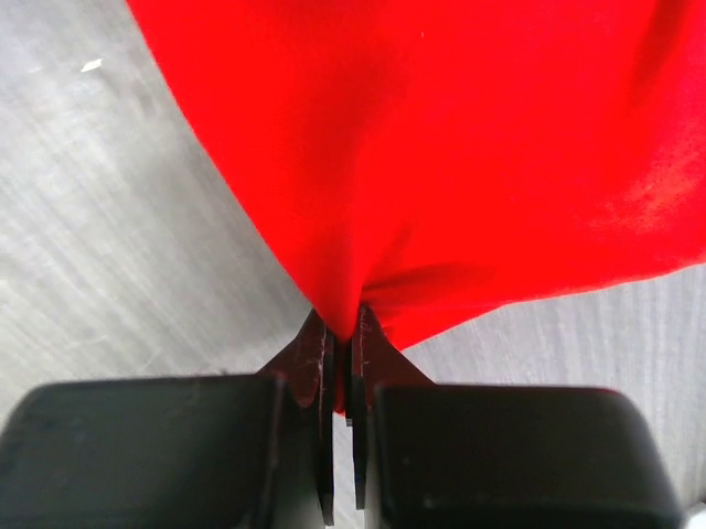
depth from camera for point x=609, y=141
In cm, please.
14.3
Point to the cloth, then give the depth in cm. If it isn't there, say "can't see it".
x=463, y=144, 13.1 cm
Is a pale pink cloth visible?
no
